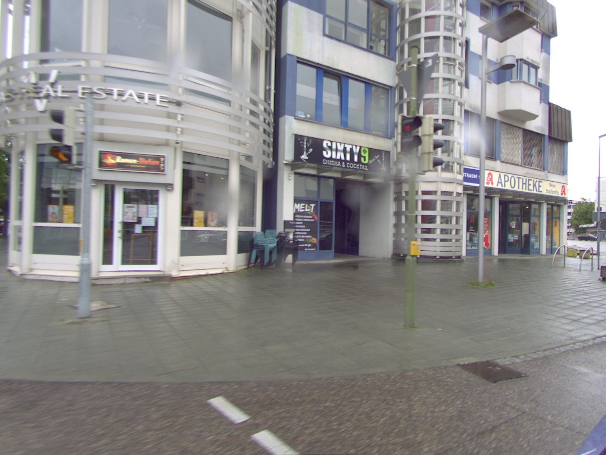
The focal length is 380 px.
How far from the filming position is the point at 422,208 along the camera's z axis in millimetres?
14361

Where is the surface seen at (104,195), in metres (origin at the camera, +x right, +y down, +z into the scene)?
(-4.83, -0.75, 9.40)

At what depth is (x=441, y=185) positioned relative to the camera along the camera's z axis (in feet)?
46.5

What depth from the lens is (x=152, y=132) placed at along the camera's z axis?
9128 millimetres

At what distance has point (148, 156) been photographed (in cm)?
933

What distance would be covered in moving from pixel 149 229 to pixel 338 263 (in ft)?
20.1

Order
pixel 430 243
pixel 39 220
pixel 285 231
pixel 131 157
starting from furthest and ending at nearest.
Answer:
pixel 430 243 > pixel 285 231 > pixel 39 220 > pixel 131 157

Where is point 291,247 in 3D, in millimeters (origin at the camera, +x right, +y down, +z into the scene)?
(-344, 595, 11917)

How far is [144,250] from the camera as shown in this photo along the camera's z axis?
11420 millimetres

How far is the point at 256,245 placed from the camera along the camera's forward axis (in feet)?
38.3

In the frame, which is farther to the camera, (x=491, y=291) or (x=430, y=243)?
(x=430, y=243)

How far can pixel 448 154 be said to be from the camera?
643 inches

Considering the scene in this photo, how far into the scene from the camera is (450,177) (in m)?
14.2

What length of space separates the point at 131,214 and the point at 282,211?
495cm

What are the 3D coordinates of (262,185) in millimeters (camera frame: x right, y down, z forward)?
(-1534, -1551, 14377)

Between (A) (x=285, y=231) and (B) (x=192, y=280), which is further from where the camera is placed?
(A) (x=285, y=231)

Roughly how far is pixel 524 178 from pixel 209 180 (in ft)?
54.6

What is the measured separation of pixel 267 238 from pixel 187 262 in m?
2.50

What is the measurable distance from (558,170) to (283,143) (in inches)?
744

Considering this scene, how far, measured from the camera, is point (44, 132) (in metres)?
9.60

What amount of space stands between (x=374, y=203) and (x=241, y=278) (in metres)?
8.45

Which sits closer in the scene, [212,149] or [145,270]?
[145,270]

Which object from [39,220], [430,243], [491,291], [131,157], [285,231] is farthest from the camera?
[430,243]
